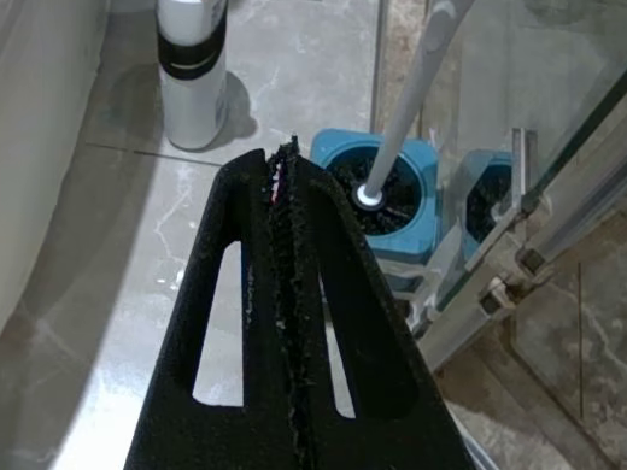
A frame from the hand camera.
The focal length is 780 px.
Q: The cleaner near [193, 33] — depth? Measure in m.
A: 0.619
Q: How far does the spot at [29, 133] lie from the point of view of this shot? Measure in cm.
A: 64.9
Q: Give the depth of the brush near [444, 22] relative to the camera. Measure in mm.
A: 416
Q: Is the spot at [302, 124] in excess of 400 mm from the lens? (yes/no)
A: yes
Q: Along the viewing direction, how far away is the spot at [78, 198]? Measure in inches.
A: 29.5
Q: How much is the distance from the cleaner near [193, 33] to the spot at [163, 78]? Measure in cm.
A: 8.0
